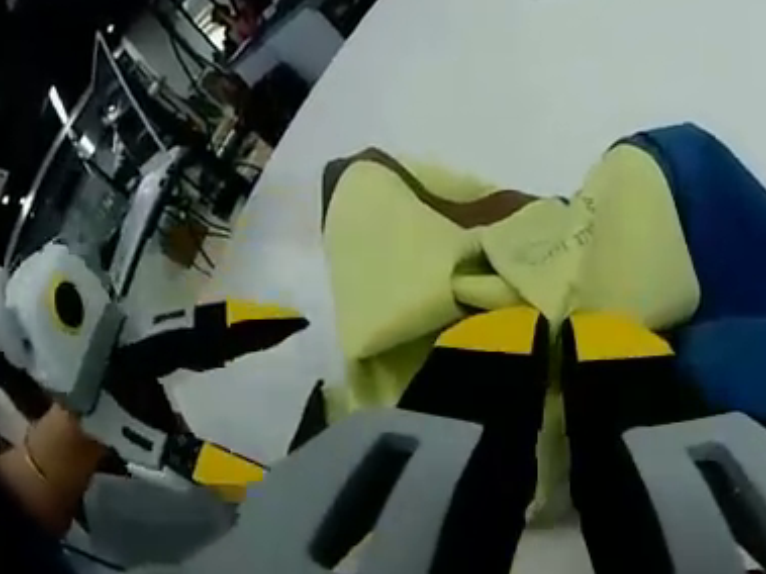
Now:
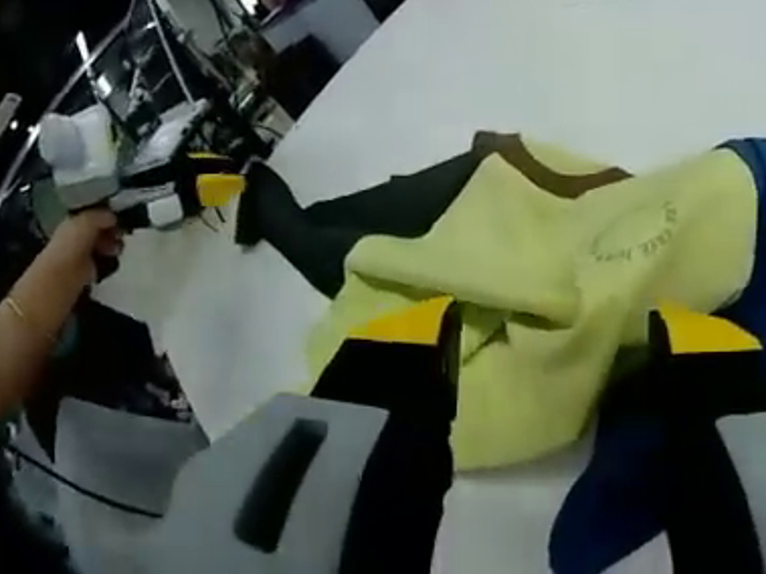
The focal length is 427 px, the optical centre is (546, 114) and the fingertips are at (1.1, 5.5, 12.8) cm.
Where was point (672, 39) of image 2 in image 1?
[637, 17]
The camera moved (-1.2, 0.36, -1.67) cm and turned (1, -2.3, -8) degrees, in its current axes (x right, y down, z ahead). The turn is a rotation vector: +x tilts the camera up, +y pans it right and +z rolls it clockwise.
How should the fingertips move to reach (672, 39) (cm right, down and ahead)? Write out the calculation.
In image 1: (637, 17)
Lens distortion: small
Corrected for the turn = (637, 17) rotated by (-1, 2.3, 8) degrees = (667, 39)
Shift in x = 667 - 672 = -5 px, too small to triangulate
Depth ~ 34.8 cm
Right of the camera ~ 10.7 cm
Down from the camera ~ -6.4 cm
Offset = (right, down, depth) - fingertips = (10.7, -6.4, 34.8) - (1.1, 5.5, 12.8) = (9.6, -11.9, 22.0) cm
Between the fingers? no
